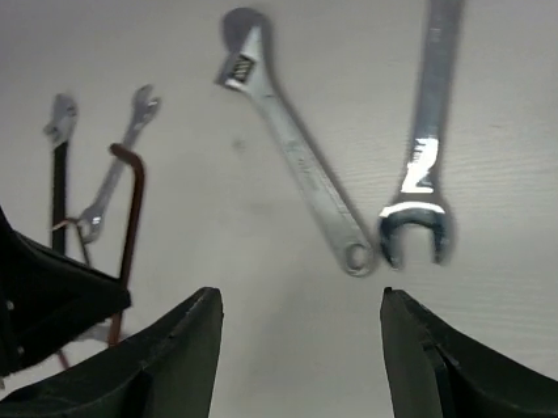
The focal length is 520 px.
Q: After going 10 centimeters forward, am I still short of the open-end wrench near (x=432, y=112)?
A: Yes.
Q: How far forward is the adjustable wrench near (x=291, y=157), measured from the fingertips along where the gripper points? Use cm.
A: The adjustable wrench near (x=291, y=157) is 20.5 centimeters ahead.
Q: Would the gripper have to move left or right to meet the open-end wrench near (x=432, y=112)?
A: For the open-end wrench near (x=432, y=112), it's right.
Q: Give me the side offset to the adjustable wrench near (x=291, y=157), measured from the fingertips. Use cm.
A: From here, 0.7 centimeters left.
